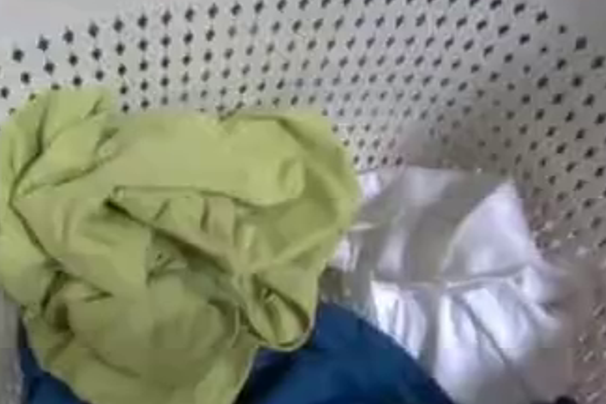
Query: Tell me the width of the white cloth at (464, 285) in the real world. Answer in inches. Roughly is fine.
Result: Probably around 4 in.
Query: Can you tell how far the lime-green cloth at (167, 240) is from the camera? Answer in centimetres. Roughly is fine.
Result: Its depth is about 32 cm.
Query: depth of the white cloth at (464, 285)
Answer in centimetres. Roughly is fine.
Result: 34 cm from the camera.
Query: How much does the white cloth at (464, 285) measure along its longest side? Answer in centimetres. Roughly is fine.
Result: Approximately 16 cm.
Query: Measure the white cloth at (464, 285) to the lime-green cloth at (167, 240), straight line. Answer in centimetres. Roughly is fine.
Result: Best guess: 17 cm.
